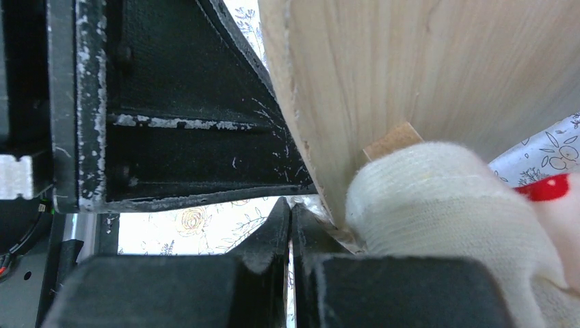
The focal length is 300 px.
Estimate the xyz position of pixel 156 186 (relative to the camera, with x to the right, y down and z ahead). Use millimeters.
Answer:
(-39, 6, 85)

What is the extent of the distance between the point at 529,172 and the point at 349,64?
168mm

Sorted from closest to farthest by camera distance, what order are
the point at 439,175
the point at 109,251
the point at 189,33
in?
the point at 439,175 → the point at 189,33 → the point at 109,251

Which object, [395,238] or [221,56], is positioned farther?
[221,56]

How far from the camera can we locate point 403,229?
0.063 metres

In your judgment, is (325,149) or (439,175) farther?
(325,149)

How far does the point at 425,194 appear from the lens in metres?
0.060

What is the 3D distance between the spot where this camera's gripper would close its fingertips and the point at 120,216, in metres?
0.159

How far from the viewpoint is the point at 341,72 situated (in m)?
0.069

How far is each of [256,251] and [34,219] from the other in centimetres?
24.2

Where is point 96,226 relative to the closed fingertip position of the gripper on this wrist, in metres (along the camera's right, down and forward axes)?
(-0.169, 0.033, 0.104)

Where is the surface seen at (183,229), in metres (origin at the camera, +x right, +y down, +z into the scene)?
(-0.079, 0.045, 0.213)

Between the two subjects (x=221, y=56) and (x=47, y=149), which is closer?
(x=47, y=149)

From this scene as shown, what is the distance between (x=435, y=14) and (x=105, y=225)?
28.2cm

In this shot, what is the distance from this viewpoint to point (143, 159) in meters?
0.083

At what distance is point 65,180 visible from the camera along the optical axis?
68 millimetres

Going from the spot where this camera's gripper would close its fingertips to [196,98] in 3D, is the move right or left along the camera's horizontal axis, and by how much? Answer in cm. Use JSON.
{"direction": "left", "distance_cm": 2.8}

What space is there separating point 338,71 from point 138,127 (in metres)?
0.055

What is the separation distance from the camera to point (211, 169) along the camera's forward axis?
95mm

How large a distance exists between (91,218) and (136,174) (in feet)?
0.717

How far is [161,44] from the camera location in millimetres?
80

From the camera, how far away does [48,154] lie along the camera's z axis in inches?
2.57

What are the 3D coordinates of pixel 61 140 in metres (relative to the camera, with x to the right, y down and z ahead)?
(-0.052, -0.006, 0.066)

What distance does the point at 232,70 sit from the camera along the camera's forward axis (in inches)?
3.62

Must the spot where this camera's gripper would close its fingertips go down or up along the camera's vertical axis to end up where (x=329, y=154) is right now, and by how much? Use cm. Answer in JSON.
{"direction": "up", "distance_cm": 2.2}

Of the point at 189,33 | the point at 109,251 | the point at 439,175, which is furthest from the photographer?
the point at 109,251
